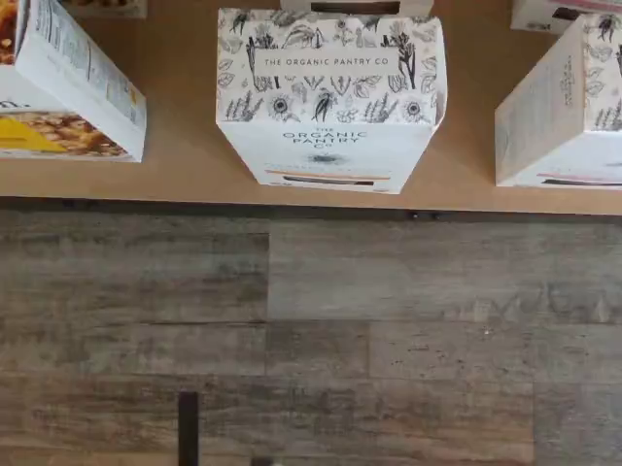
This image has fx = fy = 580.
Does the point at (132, 275) appear closer to the camera than the point at (546, 176) in this picture?
No.

The point at (327, 135) — depth? [cm] Tell me briefly.
It's 33.5 cm away.

Depth to the point at (414, 138), please. [cm] Tell me briefly.
Approximately 33.5 cm.

Find the distance between the point at (452, 282) and the camera. [cm] Tell me briefly.
Looks like 55.6 cm.

